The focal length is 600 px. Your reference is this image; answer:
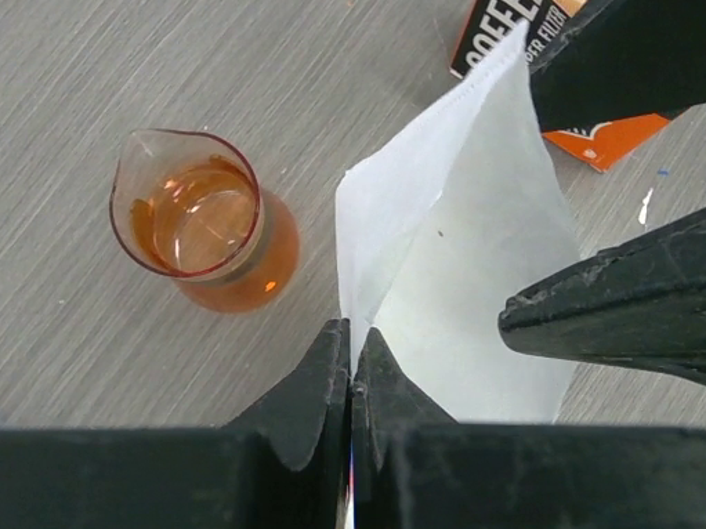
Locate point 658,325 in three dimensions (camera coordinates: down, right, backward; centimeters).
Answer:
(0.9, 4.5, -8.7)

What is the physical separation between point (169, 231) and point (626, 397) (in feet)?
1.053

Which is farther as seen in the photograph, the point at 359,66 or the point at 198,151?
the point at 359,66

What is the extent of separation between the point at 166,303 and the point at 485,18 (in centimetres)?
27.4

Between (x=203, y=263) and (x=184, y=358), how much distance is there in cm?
6.5

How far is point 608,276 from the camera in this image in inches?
3.37

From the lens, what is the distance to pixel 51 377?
1.307 ft

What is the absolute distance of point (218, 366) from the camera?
1.315 feet

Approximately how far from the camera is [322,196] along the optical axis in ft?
1.375

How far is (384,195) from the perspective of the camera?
0.443ft

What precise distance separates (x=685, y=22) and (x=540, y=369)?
0.088 metres

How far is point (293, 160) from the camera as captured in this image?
1.384ft

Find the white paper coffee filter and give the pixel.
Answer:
[456, 253]

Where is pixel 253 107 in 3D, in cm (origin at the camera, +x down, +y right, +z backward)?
(-11.3, -7.1, -42.8)

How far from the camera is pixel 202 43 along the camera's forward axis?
434 mm

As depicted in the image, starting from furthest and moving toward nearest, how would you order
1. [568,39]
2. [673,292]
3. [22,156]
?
1. [22,156]
2. [568,39]
3. [673,292]

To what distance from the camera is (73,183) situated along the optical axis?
418 millimetres
